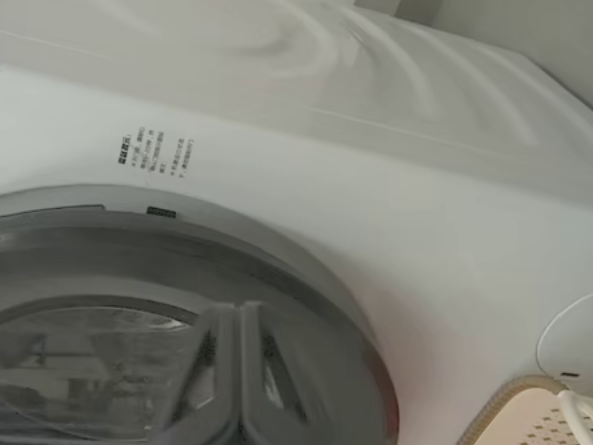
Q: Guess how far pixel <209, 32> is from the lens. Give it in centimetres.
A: 57.7
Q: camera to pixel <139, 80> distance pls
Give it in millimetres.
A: 437
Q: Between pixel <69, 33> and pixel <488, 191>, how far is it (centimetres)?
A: 32.1
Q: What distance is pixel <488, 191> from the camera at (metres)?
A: 0.483
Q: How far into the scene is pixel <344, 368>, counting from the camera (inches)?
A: 18.9
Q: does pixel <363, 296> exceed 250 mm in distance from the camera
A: yes
